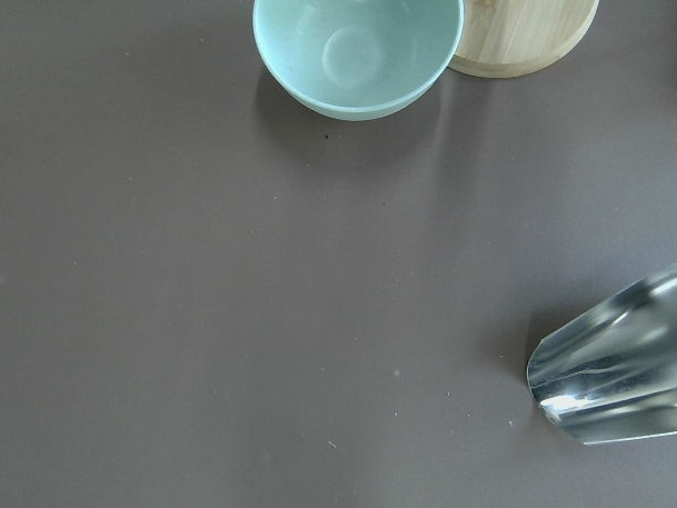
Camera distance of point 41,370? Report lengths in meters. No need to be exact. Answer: Looks like 0.36 meters.
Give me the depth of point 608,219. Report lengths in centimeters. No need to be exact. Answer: The camera is 35 centimeters from point 608,219.
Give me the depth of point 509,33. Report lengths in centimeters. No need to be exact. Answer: 36 centimeters, roughly.
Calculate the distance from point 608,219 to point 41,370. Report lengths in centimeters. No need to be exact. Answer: Somewhere around 41 centimeters.
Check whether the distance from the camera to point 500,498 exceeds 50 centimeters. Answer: no
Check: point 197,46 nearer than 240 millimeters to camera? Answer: no
